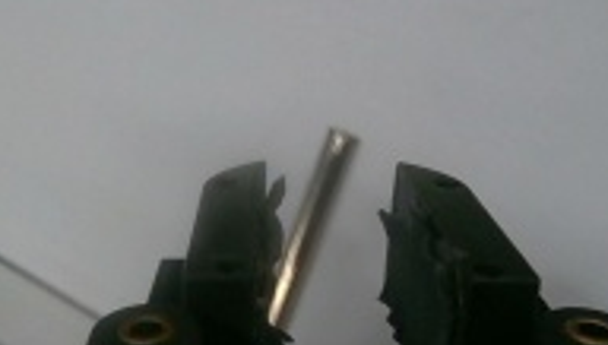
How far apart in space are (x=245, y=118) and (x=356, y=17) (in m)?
0.050

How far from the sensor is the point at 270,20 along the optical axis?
8.56 inches

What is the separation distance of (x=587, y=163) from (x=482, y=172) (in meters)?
0.026

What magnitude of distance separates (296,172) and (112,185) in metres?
0.050

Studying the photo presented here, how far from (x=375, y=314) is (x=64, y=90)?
4.64 inches

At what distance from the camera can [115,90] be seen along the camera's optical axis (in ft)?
0.674

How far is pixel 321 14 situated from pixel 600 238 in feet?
0.345

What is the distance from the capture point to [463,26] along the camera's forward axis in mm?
208

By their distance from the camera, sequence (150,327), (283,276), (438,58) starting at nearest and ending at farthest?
(150,327) → (283,276) → (438,58)

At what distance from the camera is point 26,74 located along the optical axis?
213 mm

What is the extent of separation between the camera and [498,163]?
0.178 metres

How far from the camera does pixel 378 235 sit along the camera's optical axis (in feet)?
0.550

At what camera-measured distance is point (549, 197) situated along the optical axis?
0.560 ft

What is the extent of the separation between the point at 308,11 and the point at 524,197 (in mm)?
91

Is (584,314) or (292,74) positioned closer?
(584,314)

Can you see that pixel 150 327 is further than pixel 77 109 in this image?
No

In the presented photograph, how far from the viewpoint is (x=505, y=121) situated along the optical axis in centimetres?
18.6

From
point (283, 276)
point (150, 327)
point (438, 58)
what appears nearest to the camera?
point (150, 327)

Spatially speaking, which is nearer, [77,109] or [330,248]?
[330,248]

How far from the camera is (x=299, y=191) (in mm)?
178

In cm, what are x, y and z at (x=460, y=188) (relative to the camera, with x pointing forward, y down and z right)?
(9.7, 0.2, 2.2)

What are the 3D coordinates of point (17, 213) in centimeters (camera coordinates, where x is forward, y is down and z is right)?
(18.1, 1.1, -7.7)

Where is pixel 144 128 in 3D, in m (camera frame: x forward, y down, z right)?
(0.195, -0.013, -0.046)
